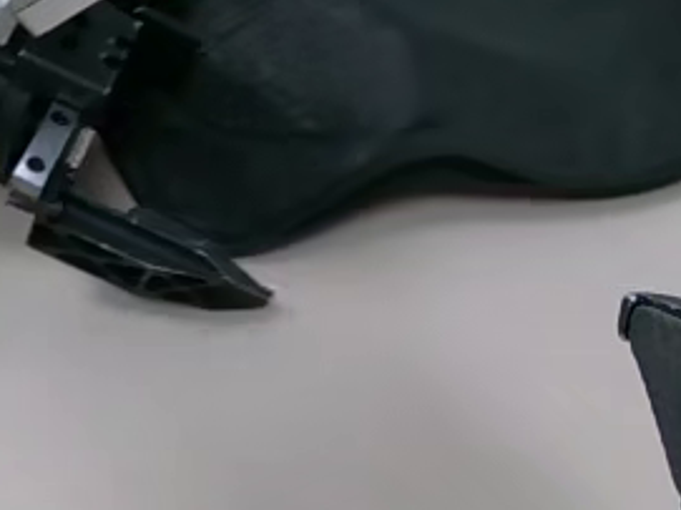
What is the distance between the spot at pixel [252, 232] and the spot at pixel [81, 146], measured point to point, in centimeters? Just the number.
6.7
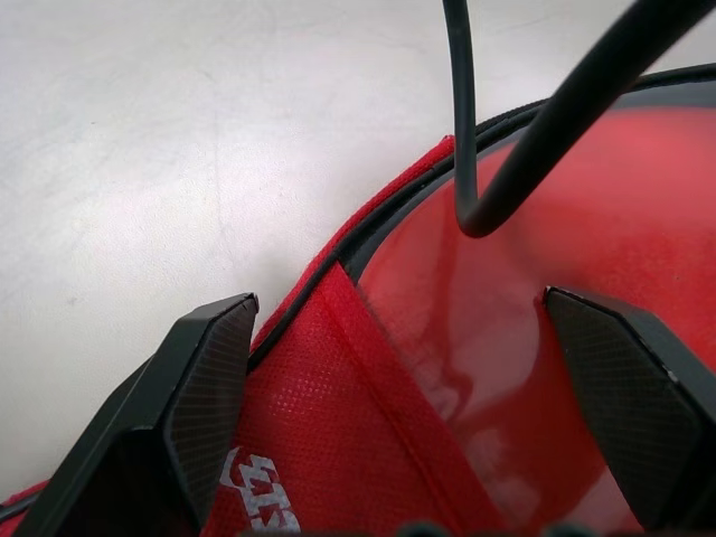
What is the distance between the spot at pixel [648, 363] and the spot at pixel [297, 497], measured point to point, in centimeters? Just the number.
6.6
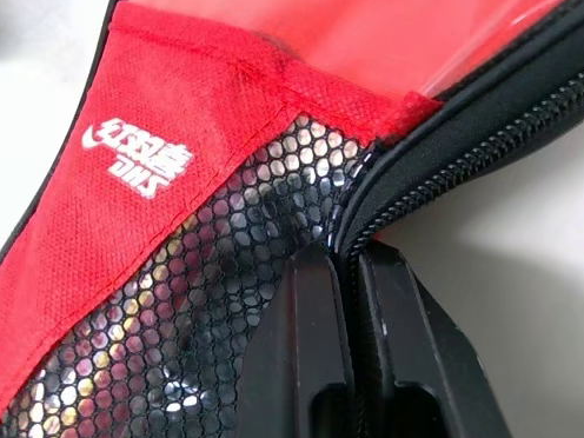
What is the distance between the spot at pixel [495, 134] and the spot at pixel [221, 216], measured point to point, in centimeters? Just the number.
5.6
